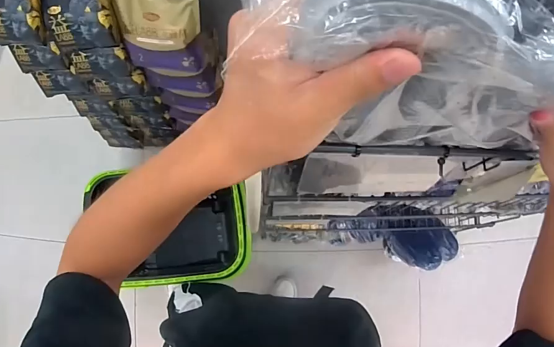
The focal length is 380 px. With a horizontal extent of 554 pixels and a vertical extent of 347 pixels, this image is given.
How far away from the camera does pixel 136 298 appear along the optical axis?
148.1 cm

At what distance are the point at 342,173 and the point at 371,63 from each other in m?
0.480

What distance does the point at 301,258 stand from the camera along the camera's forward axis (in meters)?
1.664

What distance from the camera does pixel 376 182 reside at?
625 millimetres

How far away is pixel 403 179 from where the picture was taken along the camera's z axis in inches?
24.30

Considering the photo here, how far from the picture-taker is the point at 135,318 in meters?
1.488

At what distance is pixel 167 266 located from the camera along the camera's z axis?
1.483 metres

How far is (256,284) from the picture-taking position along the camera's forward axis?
152.3 centimetres

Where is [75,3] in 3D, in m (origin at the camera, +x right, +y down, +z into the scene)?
(-0.414, -0.345, 0.648)

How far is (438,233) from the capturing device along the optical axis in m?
1.271

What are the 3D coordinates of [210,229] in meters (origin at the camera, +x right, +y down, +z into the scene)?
(-0.258, 0.221, 1.473)

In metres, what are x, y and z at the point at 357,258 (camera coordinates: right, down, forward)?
(0.353, 0.373, 1.632)

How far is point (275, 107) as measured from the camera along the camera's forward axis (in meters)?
0.190
